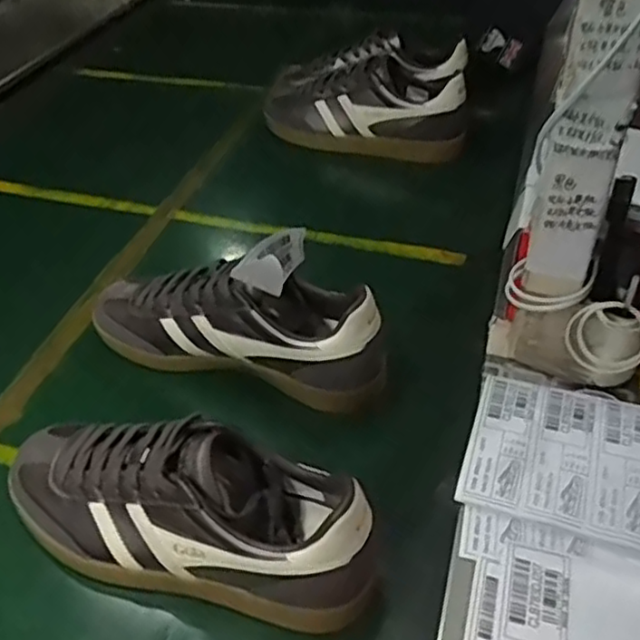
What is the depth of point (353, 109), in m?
0.829
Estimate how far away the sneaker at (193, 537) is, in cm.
44.0
